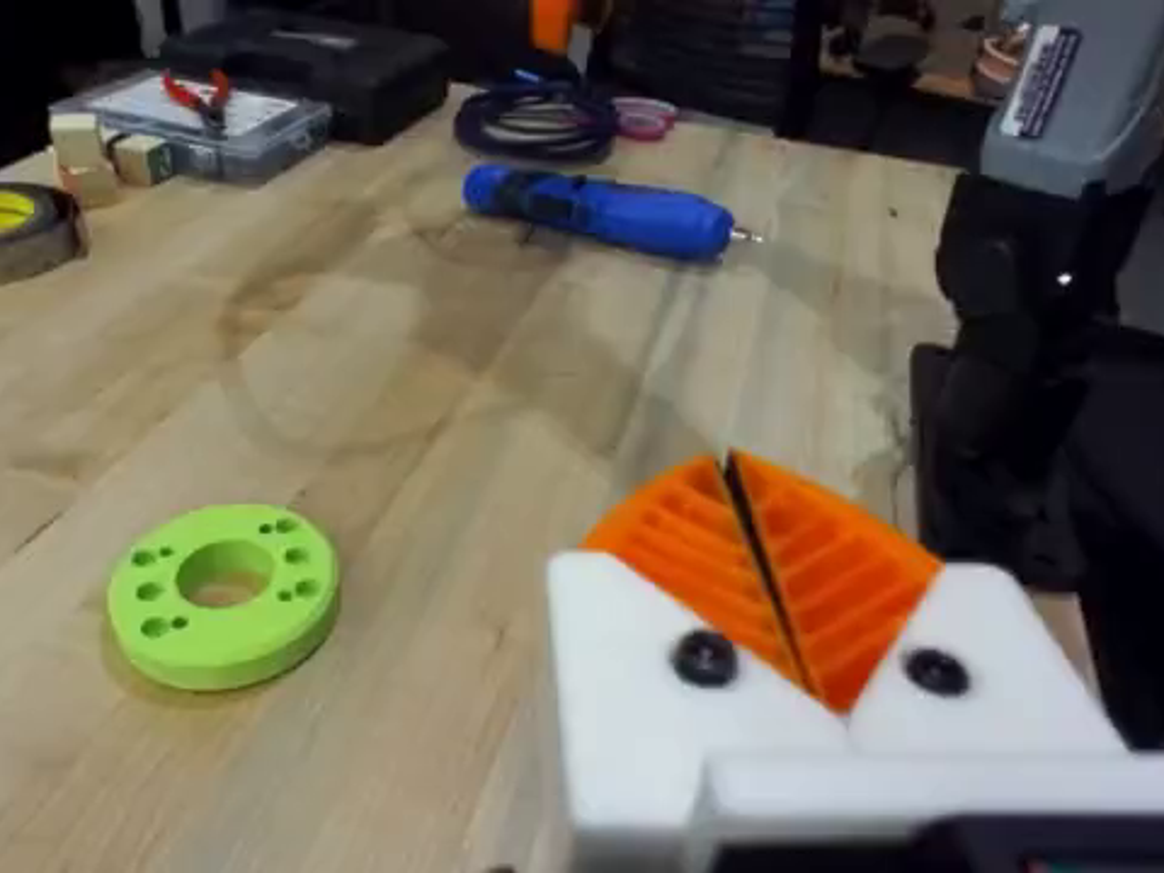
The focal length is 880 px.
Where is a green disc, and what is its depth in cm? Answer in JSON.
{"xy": [224, 578], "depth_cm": 37.4}
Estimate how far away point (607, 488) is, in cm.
44.1
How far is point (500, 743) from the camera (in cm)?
32.3
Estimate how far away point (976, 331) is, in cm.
41.6
